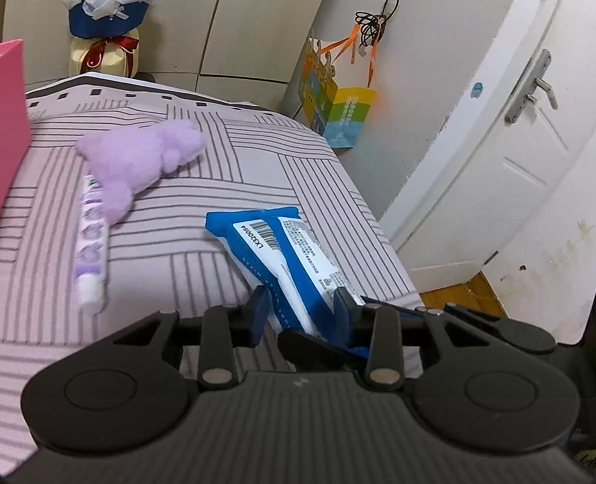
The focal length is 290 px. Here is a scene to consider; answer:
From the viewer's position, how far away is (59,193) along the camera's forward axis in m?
0.172

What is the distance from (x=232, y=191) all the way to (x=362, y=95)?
473 mm

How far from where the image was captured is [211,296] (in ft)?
0.586

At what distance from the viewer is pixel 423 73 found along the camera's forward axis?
1.587ft

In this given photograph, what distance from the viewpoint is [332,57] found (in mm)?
546

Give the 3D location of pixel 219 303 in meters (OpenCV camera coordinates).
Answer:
(-0.050, 0.040, 0.178)

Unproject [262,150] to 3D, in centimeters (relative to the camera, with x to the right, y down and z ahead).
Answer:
(-4.0, -10.2, 30.8)

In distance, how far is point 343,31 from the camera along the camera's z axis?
68.9 centimetres

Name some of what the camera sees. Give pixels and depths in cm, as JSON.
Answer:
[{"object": "blue wipes pack", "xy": [296, 266], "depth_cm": 17.5}, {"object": "purple tube", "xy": [92, 236], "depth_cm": 15.3}]

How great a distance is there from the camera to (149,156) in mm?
188

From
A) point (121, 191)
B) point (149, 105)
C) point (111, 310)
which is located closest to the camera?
point (111, 310)

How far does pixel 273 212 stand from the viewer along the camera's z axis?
197 mm

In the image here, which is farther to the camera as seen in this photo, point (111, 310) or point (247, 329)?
point (111, 310)

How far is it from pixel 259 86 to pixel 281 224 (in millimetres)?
914

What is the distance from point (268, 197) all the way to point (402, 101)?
1.542ft

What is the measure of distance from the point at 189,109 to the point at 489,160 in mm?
683

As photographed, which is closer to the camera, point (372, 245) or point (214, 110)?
point (372, 245)

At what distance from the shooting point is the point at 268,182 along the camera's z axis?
27.5cm
